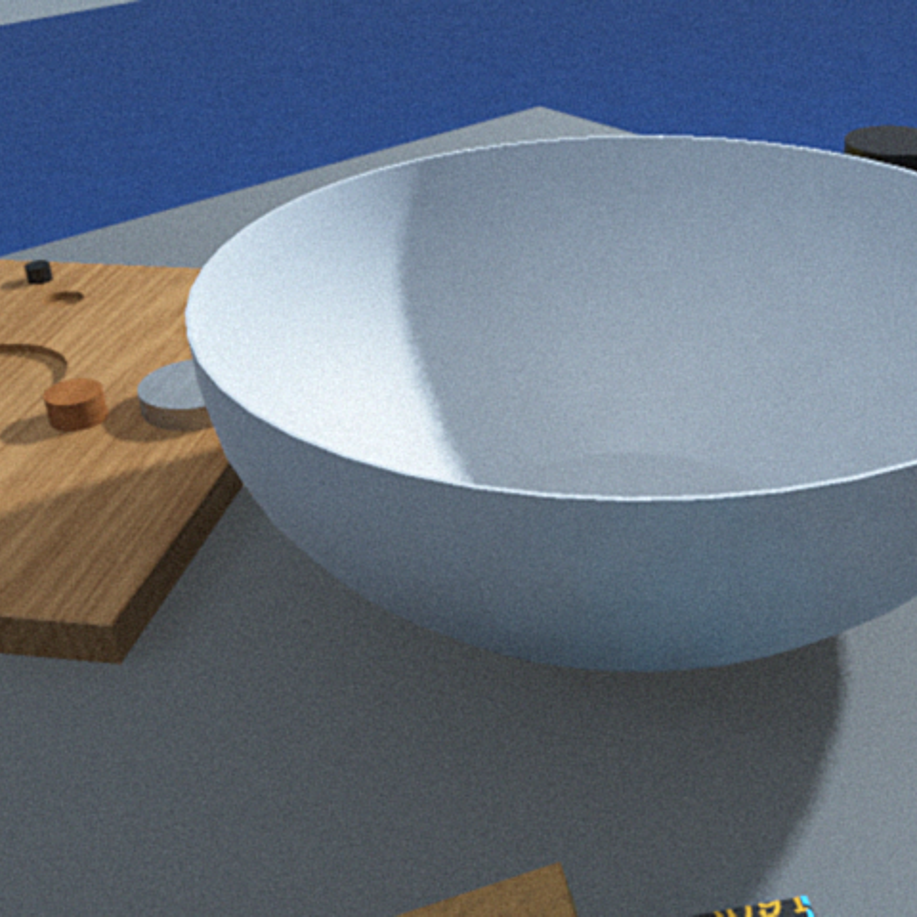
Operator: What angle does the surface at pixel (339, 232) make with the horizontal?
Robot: 82°.
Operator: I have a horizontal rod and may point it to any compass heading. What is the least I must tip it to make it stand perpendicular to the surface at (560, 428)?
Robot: 59°.
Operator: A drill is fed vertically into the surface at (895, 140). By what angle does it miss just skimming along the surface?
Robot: 90°.
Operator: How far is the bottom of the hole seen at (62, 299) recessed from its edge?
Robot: 0.003 meters.
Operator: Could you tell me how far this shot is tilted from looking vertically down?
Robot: 60°.
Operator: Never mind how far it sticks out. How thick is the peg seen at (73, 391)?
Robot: 0.017 meters.
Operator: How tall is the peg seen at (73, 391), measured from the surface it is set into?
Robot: 0.009 meters.
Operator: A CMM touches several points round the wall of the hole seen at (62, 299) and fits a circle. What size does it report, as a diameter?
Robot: 0.015 meters.
